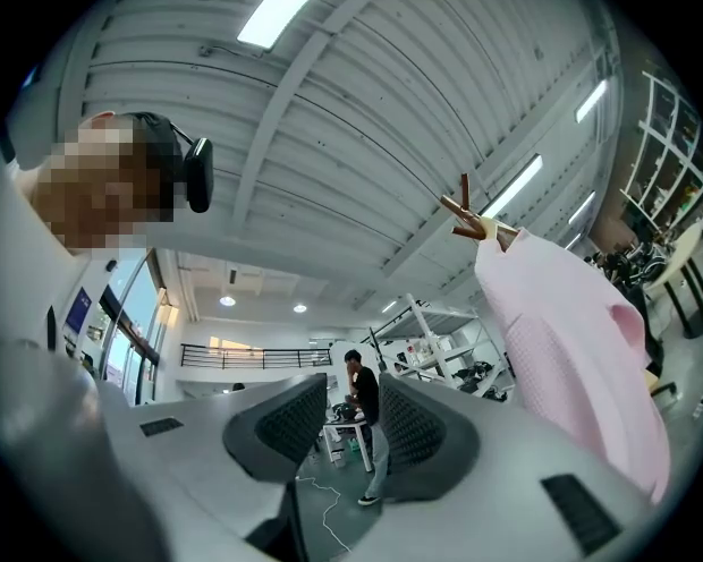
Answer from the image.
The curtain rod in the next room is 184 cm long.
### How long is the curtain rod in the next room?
184 cm

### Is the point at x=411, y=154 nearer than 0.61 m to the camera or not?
No.

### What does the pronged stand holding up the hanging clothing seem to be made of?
Wood

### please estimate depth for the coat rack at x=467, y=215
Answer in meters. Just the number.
0.36

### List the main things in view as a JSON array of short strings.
["gripper jaws", "person with a blurred face", "person standing in the background", "pink garment", "wooden rack top", "white shelves", "ceiling lights", "railing", "windows", "white cable"]

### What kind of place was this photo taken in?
A large indoor workshop or office

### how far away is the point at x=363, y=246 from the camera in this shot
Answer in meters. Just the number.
2.03

